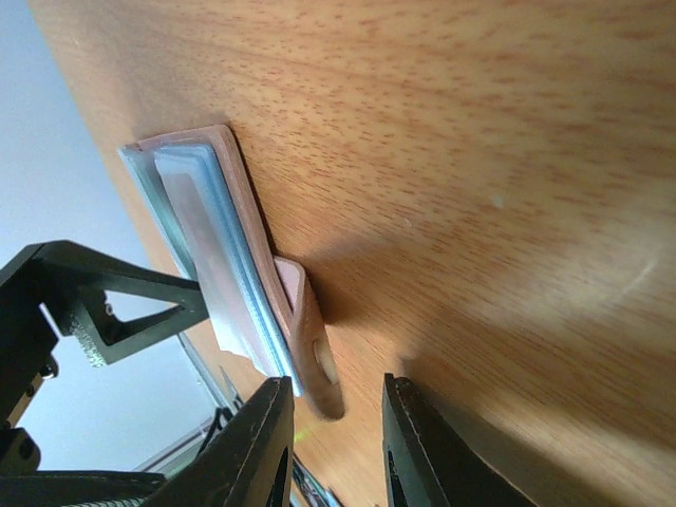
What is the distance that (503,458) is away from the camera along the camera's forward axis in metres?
0.076

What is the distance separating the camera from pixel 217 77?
0.341ft

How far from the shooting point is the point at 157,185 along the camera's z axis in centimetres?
18.5

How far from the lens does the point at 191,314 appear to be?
0.199 metres

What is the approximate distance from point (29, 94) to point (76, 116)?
4.8 cm

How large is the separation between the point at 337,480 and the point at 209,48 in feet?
0.639

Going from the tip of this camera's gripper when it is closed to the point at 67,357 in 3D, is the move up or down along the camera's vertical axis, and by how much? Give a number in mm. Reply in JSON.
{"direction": "down", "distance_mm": 126}

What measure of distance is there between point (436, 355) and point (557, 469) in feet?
0.084

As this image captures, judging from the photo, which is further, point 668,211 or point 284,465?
point 284,465

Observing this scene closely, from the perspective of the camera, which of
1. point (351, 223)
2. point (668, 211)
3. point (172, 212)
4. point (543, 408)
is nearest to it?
point (668, 211)

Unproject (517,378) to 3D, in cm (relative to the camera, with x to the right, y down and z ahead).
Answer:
(2.8, 2.0, 6.3)

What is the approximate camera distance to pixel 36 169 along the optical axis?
19.09 inches

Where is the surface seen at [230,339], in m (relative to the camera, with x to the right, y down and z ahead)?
(-0.046, 0.039, 0.183)

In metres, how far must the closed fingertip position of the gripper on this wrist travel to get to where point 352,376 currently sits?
0.026

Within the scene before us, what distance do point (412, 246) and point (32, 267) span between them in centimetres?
18.6

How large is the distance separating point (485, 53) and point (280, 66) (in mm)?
45

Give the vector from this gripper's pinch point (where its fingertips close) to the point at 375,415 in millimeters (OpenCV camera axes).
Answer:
(11, 14, 25)

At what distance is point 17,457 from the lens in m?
0.159

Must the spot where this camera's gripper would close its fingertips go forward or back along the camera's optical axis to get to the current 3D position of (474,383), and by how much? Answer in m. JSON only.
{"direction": "back", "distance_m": 0.023}

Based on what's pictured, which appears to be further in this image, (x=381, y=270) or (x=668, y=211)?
(x=381, y=270)

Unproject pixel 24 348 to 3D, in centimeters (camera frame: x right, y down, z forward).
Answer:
(-13.4, 4.2, 17.8)

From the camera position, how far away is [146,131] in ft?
0.661

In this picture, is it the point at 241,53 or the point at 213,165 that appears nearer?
the point at 241,53

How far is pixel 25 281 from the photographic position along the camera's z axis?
17.8cm

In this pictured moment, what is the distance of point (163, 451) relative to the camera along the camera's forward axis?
78.9 centimetres

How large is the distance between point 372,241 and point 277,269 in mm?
53

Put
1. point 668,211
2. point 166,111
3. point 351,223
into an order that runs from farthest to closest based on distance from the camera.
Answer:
point 166,111 > point 351,223 > point 668,211
